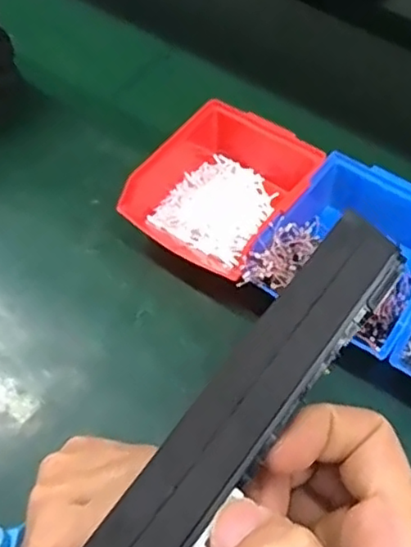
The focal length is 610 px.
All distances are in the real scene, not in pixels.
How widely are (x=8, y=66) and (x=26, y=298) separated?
0.756 feet

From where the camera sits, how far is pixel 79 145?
58.8cm

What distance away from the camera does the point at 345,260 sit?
7.99 inches

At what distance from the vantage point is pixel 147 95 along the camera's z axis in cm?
66.4

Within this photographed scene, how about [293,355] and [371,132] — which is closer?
[293,355]

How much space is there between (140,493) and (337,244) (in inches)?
3.80

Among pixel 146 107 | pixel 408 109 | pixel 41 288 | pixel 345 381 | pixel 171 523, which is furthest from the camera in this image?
pixel 408 109

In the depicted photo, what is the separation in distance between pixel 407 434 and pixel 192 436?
295 millimetres

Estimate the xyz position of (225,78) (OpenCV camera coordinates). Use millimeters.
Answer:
(23, -225, 689)

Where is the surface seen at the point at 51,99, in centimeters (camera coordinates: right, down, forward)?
(-15.2, -17.3, 60.9)

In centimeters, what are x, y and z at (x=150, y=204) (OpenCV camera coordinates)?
(-4.6, -6.0, 52.2)

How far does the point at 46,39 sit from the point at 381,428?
0.623m

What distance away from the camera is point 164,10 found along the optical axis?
3.288 feet

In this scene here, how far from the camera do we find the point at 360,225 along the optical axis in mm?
207

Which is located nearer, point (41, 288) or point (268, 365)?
point (268, 365)

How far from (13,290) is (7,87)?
205 millimetres

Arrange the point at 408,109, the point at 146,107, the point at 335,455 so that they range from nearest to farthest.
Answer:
1. the point at 335,455
2. the point at 146,107
3. the point at 408,109

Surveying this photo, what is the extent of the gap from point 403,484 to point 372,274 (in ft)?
0.216

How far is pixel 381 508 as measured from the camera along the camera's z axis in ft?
0.626

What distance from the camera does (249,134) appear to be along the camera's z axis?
0.580 metres

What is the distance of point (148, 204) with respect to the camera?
1.705 feet

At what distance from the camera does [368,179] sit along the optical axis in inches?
19.40

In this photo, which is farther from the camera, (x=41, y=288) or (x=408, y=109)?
(x=408, y=109)
